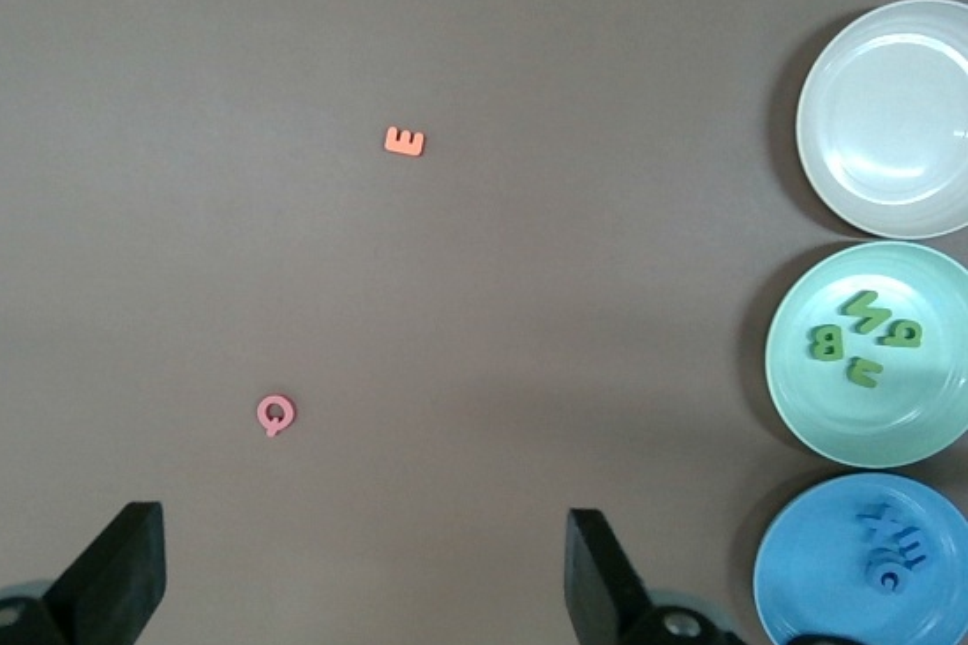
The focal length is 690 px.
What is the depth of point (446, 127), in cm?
60.3
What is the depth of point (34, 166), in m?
0.616
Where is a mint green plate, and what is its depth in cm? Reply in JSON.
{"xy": [868, 335], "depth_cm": 60.1}
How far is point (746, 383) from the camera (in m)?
0.614
